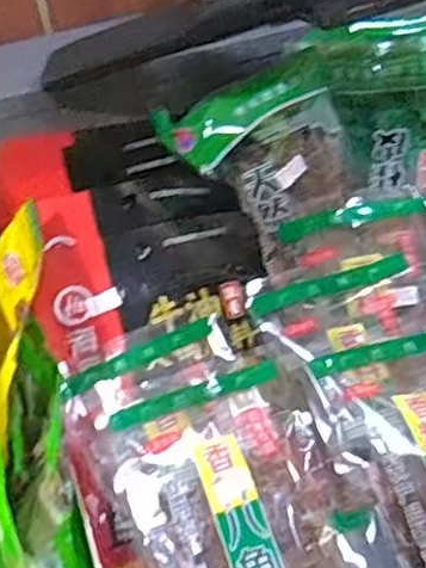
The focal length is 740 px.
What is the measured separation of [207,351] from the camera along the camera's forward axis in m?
0.488

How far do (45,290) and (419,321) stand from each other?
0.818ft

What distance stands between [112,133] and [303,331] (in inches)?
7.14

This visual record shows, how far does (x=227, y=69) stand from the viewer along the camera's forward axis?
46.7 centimetres

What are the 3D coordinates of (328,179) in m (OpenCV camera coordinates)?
(0.078, -0.071, 0.498)

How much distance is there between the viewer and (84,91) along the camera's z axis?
1.490 feet

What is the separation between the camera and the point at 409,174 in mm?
497

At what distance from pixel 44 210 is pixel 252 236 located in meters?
0.141

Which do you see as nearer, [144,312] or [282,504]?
[282,504]

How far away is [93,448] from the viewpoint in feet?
1.526

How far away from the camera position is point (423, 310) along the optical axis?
0.500m

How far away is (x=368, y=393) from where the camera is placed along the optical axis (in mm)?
471

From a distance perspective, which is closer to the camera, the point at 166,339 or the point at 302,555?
the point at 302,555

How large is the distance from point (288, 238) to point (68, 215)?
0.147 meters

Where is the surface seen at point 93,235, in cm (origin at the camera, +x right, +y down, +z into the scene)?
(-8.0, -3.3, 49.5)

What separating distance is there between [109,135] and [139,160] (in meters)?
0.027

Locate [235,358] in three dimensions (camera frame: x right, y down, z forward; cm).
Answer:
(1.5, 4.9, 48.9)

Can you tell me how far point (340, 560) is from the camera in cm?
44.0

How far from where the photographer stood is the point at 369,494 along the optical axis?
45.3cm

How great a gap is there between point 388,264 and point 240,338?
0.108 metres
